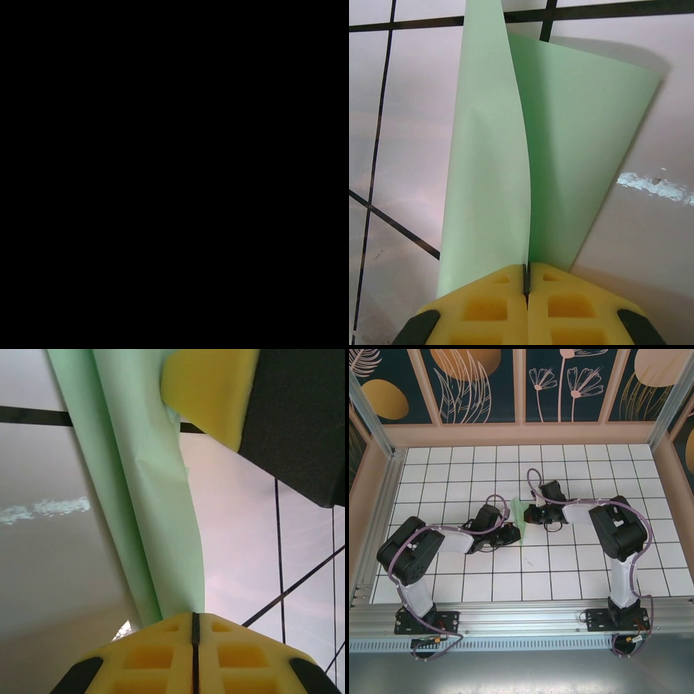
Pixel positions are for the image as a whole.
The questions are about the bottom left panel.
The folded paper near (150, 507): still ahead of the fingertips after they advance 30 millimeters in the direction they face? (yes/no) no
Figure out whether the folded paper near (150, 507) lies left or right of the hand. The answer is left.
